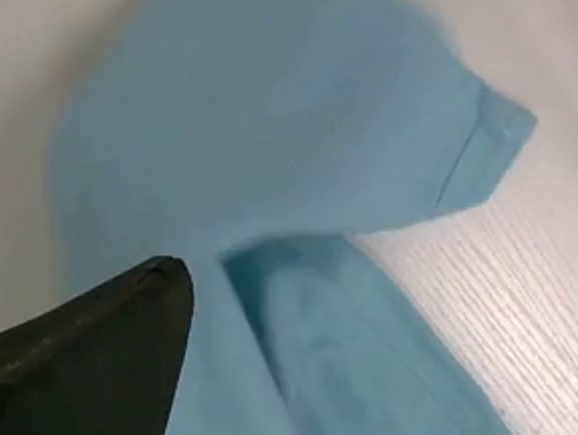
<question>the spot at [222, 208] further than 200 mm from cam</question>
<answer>Yes</answer>
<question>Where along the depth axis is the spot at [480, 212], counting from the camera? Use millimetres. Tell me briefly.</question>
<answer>Roughly 409 mm.</answer>
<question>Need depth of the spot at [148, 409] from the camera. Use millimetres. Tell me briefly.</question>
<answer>Looks like 135 mm.</answer>
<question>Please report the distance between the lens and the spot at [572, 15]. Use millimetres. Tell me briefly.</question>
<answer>The depth is 421 mm.</answer>
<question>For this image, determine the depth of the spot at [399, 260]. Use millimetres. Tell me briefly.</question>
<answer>The spot at [399, 260] sits about 401 mm away.</answer>
